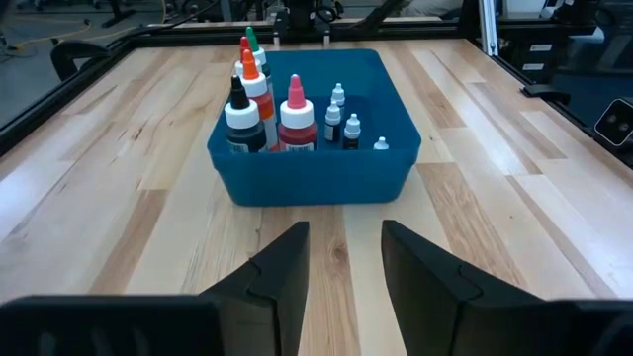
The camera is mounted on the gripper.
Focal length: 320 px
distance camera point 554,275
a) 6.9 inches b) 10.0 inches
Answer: b
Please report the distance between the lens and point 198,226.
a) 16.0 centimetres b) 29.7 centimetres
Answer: b
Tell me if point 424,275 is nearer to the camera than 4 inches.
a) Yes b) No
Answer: a
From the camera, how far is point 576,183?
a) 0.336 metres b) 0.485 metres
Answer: a
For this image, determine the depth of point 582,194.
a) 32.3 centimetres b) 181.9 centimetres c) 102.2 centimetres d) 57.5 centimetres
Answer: a
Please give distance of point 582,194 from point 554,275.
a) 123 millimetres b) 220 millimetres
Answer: a
